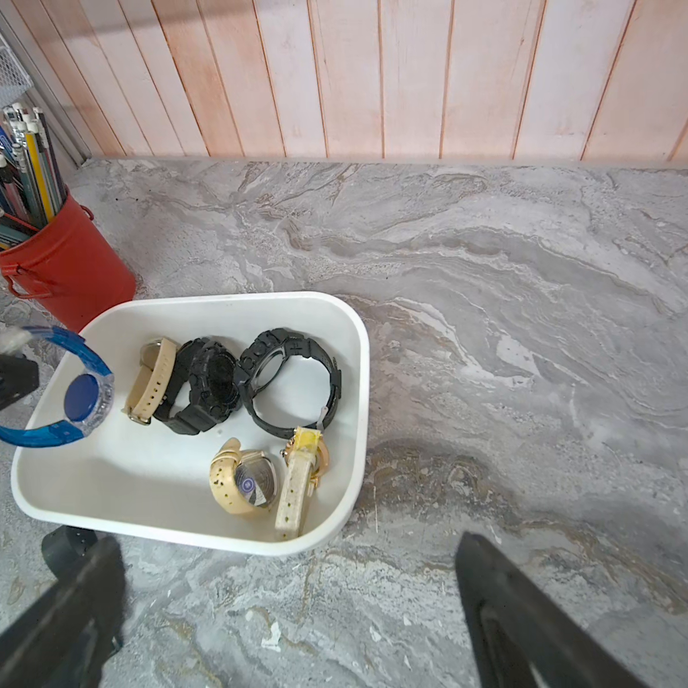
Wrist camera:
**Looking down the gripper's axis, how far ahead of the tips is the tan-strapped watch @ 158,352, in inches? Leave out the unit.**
9.6

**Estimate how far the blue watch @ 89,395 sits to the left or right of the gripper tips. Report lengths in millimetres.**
137 left

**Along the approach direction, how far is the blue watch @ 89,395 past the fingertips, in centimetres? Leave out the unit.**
14.9

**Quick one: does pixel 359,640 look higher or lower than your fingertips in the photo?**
lower

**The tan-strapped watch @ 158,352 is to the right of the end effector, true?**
no

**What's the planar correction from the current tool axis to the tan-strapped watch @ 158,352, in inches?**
5.0 left; 3.1 down

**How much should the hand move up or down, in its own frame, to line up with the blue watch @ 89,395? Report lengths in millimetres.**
57 down

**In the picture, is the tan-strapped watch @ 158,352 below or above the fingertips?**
above

